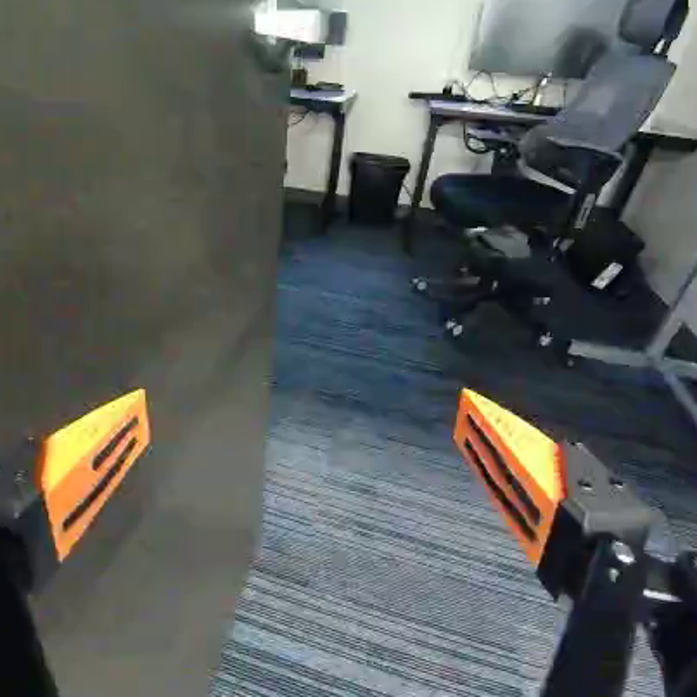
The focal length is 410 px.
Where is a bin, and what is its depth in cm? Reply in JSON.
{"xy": [377, 177], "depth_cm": 254.9}
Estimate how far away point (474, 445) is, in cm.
16.7
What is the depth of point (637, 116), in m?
1.323
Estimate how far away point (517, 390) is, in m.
1.451
